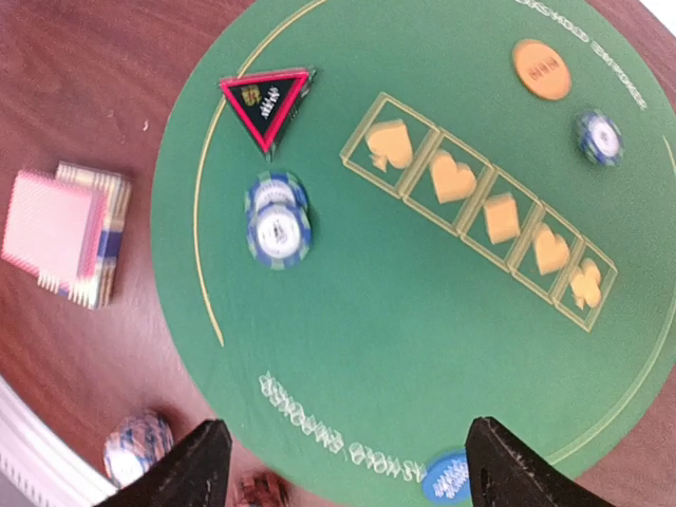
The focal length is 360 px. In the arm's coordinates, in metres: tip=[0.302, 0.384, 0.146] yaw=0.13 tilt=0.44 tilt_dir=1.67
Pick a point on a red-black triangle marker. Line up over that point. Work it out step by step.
Red-black triangle marker: pixel (266, 99)
Spot straight below the gripper: (345, 342)
Error right in the picture: about -0.048 m
Error up in the picture: about 0.157 m
Picture right, in the arm's axes = (cos(yaw), sin(yaw)) = (cos(0.13), sin(0.13)) = (0.992, 0.130)
Picture up, in the arm's axes = (-sin(yaw), cos(yaw)) = (-0.130, 0.992)
Move = error right * picture right + error up * picture up = -0.048 * (0.992, 0.130) + 0.157 * (-0.130, 0.992) = (-0.068, 0.150) m
Goal = tip + move = (0.302, 0.384) + (-0.068, 0.150) = (0.234, 0.534) m
Length of the move = sqrt((-0.068)^2 + 0.150^2) = 0.165 m
Lined up already (within 0.02 m)? 0.165 >= 0.02, so no
